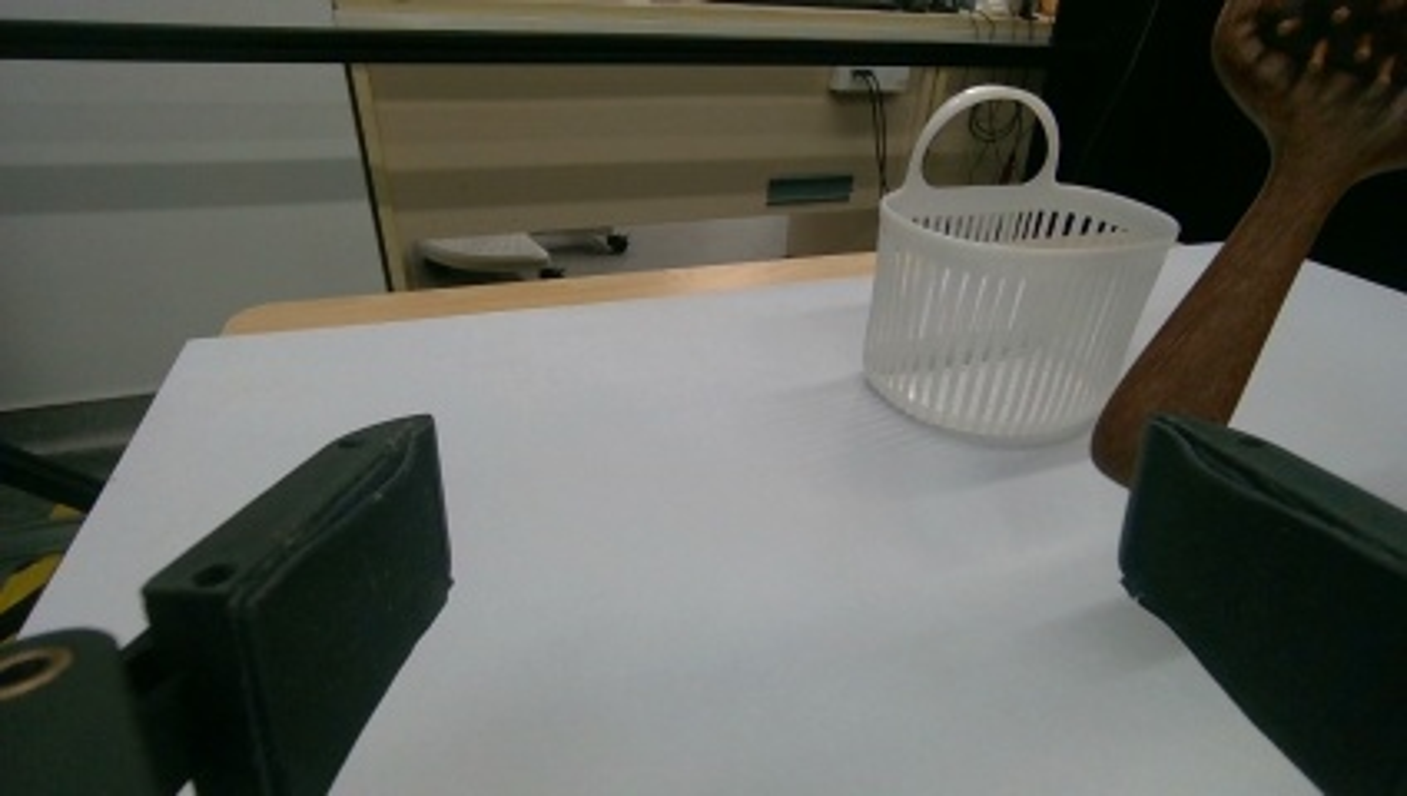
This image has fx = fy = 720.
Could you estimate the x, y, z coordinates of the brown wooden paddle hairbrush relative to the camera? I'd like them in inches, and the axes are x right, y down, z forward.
6.2, -3.5, 7.4
